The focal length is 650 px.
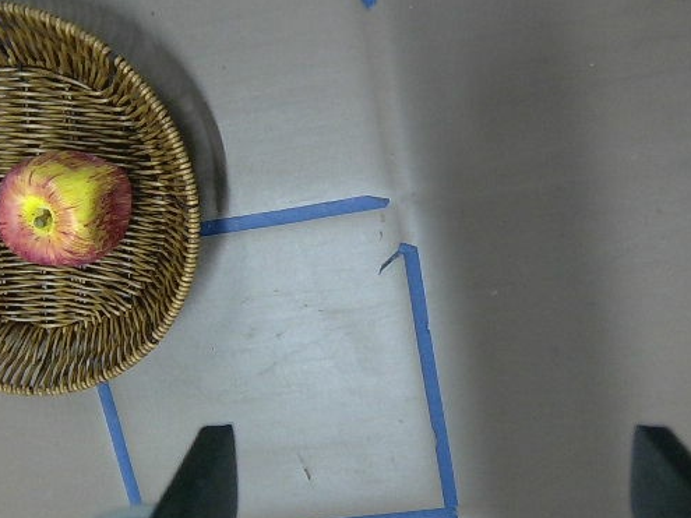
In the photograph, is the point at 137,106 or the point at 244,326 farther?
the point at 244,326

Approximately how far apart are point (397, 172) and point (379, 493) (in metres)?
0.235

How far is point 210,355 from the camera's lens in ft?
1.532

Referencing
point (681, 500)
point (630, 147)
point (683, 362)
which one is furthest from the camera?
point (683, 362)

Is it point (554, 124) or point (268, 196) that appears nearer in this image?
point (554, 124)

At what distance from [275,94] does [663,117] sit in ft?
0.785

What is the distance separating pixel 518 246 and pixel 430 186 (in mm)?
69

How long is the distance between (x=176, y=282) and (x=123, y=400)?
0.126 metres

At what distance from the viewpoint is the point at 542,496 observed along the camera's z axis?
1.525ft

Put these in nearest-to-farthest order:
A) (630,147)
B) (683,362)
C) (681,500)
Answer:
(681,500), (630,147), (683,362)

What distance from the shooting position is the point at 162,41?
0.410 m

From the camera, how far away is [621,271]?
1.357 ft

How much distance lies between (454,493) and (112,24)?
0.393m

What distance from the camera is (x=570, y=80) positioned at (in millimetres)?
385

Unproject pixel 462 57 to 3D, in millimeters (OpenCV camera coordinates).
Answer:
(71, -122, 390)

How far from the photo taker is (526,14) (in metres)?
0.378

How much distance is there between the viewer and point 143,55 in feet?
1.358

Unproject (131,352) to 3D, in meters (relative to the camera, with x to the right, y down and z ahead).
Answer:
(-0.137, 0.060, 0.430)

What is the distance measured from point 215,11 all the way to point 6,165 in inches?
6.86

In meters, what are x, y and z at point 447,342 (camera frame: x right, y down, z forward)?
(0.069, 0.057, 0.442)

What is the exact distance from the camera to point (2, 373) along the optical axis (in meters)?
0.449

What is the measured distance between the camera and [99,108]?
42.1 cm

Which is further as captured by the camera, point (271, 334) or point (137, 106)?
point (271, 334)
